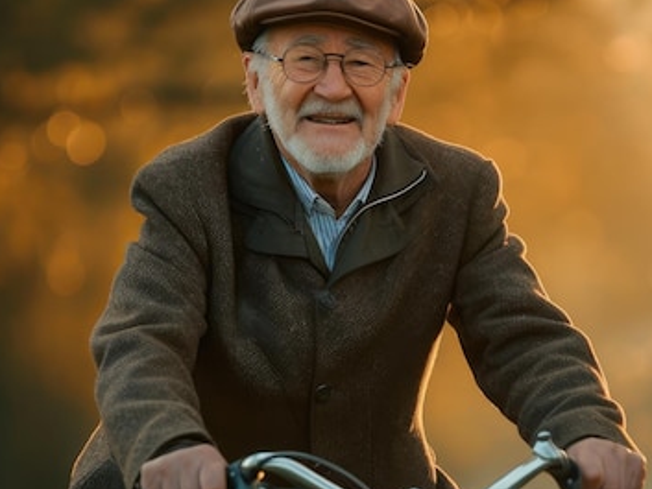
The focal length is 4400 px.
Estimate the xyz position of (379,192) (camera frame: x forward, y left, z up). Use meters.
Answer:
(8.70, -0.11, 0.10)

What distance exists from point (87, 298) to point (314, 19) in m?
32.8

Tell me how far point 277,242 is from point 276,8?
1.65 ft

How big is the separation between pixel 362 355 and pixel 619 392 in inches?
2170

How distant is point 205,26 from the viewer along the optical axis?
32597 mm

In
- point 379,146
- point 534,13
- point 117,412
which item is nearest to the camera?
point 117,412

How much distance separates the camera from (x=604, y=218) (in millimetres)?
45793

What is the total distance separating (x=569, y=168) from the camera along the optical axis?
120 feet

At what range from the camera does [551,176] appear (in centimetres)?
3578

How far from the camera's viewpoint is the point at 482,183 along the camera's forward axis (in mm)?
8996

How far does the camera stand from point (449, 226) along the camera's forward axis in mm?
8849

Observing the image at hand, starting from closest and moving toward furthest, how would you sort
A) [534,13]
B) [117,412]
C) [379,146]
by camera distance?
[117,412], [379,146], [534,13]

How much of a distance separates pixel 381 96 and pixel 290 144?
0.20m

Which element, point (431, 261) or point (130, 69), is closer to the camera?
point (431, 261)

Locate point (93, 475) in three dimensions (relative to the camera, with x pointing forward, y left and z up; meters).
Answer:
(8.36, 0.44, -0.44)

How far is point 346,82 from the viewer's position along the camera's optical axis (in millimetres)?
8401

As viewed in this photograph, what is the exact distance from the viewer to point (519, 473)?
23.6 ft

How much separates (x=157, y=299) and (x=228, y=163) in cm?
75

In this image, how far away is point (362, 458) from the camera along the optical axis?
8655mm

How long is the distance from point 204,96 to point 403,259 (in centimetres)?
2255

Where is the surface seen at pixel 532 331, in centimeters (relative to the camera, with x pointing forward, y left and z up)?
(855, -40, -17)

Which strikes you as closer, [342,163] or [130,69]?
[342,163]

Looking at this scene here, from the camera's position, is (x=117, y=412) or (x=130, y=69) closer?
(x=117, y=412)
